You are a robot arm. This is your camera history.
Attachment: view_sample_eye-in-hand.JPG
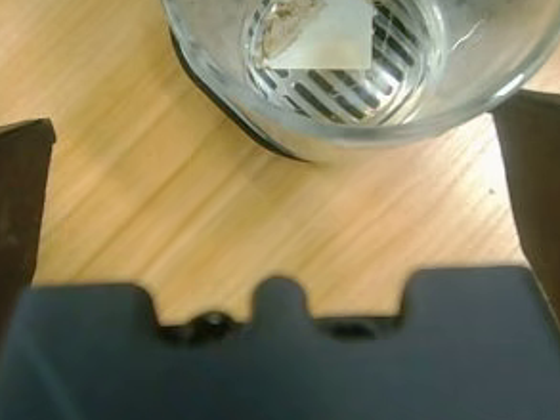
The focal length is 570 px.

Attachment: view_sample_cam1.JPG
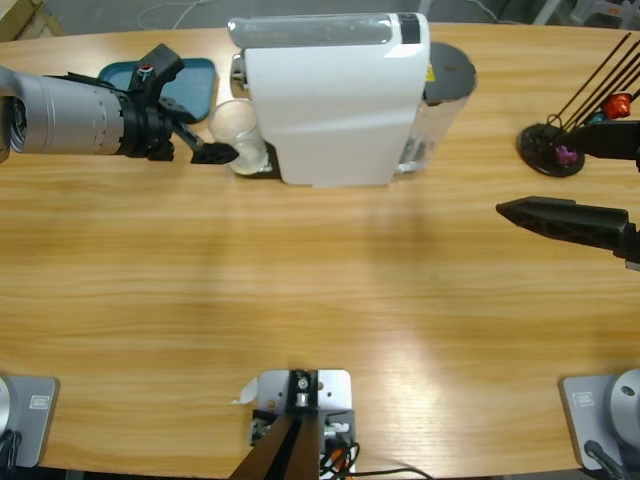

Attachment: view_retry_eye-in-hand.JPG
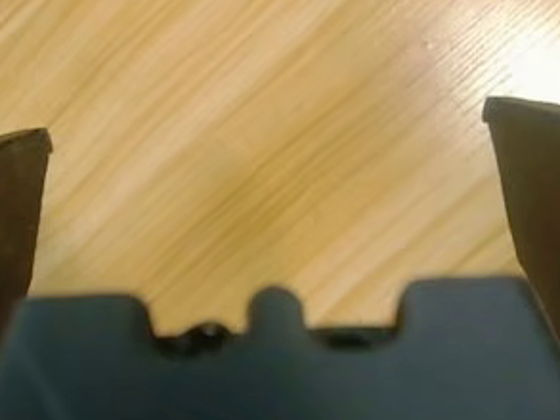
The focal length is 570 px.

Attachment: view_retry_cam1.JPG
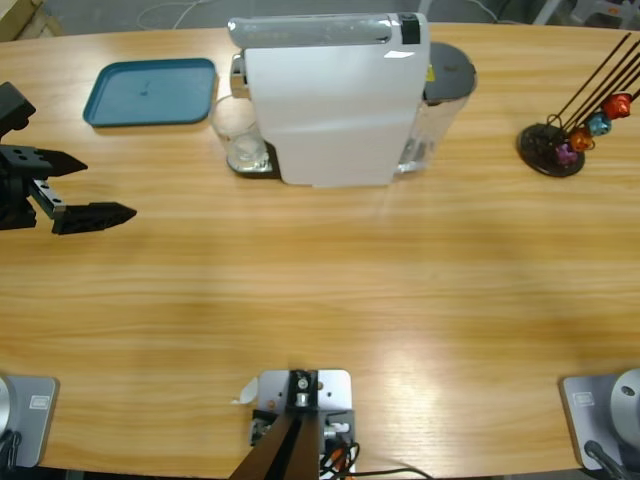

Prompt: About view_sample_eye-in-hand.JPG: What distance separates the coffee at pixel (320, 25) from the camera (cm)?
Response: about 16.9 cm

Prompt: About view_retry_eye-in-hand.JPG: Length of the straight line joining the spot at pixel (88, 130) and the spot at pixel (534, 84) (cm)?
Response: about 19.4 cm

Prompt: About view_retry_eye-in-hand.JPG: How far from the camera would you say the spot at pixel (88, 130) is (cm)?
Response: about 24.7 cm

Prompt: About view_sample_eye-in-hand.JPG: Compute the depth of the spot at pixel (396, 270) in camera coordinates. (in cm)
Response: about 19.8 cm

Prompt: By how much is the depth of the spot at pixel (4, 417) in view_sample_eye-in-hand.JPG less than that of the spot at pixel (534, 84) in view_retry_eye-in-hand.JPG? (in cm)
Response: 19.1 cm

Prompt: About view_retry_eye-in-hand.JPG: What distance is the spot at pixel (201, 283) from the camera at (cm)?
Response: about 25.4 cm

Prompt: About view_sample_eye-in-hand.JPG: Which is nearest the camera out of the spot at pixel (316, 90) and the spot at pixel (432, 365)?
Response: the spot at pixel (432, 365)

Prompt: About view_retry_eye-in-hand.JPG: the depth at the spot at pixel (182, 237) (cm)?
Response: about 25.2 cm

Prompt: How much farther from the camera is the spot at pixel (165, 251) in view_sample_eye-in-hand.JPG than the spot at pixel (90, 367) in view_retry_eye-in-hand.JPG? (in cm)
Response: 14.6 cm

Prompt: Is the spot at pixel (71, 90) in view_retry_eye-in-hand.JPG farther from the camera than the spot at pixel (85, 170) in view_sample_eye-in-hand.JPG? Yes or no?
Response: yes

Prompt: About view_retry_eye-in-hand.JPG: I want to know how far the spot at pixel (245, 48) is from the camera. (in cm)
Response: about 24.2 cm

